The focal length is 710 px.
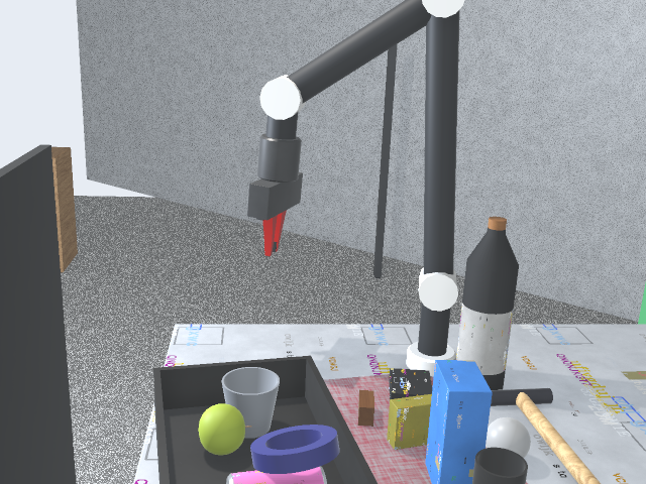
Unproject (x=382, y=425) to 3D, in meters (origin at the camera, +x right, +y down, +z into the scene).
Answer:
(0.095, 0.295, 1.152)

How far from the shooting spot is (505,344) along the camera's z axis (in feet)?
4.072

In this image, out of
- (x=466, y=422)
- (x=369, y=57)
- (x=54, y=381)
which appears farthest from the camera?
(x=54, y=381)

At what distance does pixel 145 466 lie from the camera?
1023 mm

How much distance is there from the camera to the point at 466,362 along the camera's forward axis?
1.001 metres

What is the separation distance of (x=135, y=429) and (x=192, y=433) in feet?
4.771

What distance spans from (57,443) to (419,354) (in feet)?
2.457

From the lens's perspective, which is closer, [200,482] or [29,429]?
[200,482]

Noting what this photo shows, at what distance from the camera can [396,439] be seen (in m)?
1.080

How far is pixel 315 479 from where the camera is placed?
2.966 feet

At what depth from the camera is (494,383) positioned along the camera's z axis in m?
1.255

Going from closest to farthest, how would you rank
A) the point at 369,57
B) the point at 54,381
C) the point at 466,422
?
the point at 466,422 < the point at 369,57 < the point at 54,381

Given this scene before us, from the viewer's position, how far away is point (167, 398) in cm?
115.9

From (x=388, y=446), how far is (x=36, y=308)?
676 mm

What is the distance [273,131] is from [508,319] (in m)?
0.519

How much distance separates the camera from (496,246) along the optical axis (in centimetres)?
119.6

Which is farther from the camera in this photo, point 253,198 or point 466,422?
point 253,198

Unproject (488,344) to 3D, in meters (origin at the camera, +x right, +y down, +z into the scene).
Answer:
(0.284, 0.176, 1.228)

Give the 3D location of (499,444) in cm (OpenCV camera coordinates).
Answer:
(25.5, 29.3, 103.6)

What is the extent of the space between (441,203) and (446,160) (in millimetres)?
74

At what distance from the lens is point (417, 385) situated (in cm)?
122.2

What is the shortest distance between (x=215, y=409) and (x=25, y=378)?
40.9 cm
